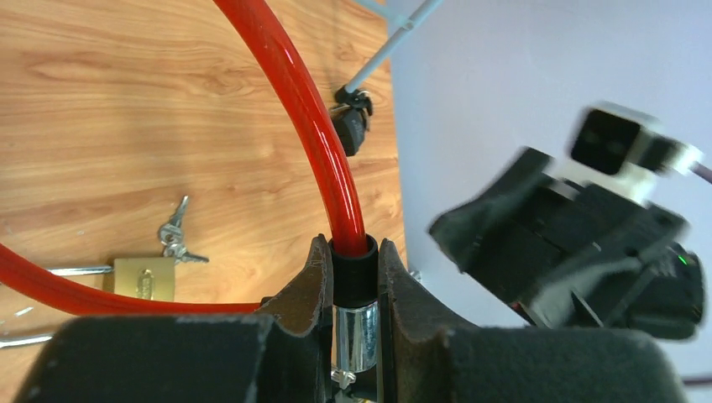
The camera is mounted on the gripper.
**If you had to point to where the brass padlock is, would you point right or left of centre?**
left

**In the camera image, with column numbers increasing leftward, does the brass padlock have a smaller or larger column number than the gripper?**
larger

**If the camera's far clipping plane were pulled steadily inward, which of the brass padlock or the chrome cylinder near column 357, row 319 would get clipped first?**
the brass padlock

